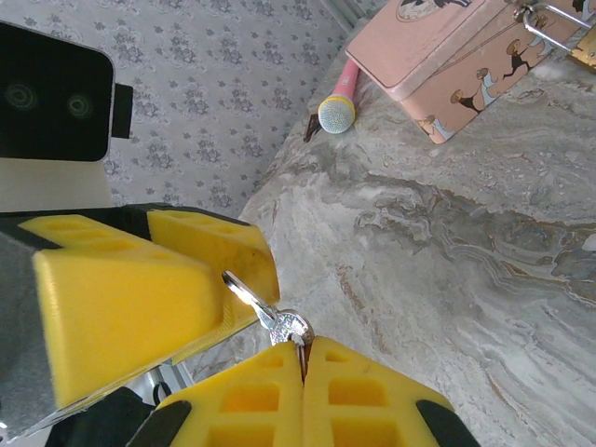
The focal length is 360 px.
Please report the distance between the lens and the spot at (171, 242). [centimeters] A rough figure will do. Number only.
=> 13
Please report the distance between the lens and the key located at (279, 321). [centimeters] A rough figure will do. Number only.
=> 10
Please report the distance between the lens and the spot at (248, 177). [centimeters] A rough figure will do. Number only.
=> 71
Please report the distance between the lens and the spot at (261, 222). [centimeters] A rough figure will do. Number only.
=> 58
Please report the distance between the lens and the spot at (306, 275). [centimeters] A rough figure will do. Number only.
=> 42
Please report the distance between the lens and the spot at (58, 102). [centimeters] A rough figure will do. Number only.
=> 13
